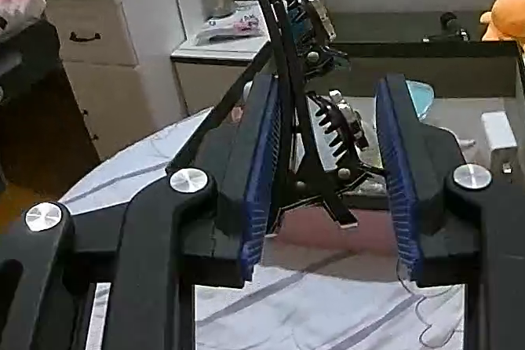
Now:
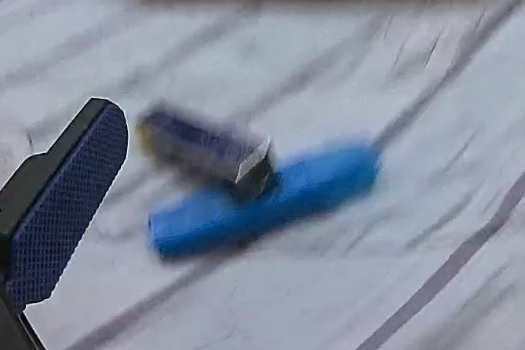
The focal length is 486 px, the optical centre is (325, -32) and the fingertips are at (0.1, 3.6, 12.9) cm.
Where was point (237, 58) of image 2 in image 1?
[277, 324]
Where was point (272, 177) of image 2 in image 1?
out of view
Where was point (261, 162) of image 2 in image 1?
out of view
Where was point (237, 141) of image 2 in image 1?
out of view
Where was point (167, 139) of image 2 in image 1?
out of view
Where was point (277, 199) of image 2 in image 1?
out of view
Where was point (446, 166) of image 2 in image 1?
out of view
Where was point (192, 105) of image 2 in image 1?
out of view
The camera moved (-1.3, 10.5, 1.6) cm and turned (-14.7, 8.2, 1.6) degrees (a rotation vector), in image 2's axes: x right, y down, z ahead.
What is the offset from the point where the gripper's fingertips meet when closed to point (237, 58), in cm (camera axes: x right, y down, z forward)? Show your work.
Match in image 1: (277, 324)
Lens distortion: too large to triangulate
Depth ≈ 27.1 cm
Right of the camera = (x − centre x) × depth / focal length = (237 − 325) × 27.1 / 486 = -4.9 cm
Down from the camera = (y − centre y) × depth / focal length = (58 − (-32)) × 27.1 / 486 = 5.0 cm
Offset = (right, down, depth) − fingertips = (-4.9, 5.0, 27.1) − (0.1, 3.6, 12.9) = (-5.0, 1.4, 14.2) cm
Is that point where the fingertips would close? no
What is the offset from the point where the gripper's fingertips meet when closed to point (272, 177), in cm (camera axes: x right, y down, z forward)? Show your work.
Match in image 1: out of view, so can't triangulate
Depth ≈ 18.2 cm
Right of the camera ≈ -2.1 cm
Down from the camera ≈ 8.4 cm
Offset = (right, down, depth) − fingertips = (-2.1, 8.4, 18.2) − (0.1, 3.6, 12.9) = (-2.2, 4.8, 5.3) cm
Is that point where the fingertips would close? no
